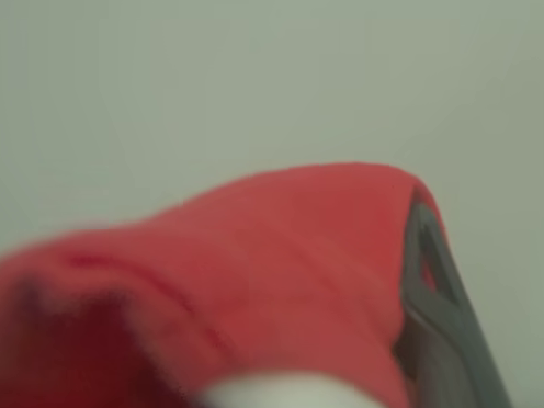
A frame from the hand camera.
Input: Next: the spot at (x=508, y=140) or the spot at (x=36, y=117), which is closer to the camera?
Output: Going with the spot at (x=36, y=117).
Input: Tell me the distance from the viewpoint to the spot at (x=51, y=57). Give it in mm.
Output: 578 mm, roughly.
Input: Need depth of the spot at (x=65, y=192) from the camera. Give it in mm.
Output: Roughly 632 mm from the viewpoint.
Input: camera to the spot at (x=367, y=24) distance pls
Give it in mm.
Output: 618 mm from the camera.
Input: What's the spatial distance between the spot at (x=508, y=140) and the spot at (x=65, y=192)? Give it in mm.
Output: About 553 mm apart.
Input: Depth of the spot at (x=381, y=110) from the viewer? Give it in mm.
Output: Estimated at 661 mm.
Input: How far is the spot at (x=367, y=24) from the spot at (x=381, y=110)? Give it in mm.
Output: The distance is about 106 mm.
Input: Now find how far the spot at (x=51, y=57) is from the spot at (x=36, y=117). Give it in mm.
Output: roughly 63 mm
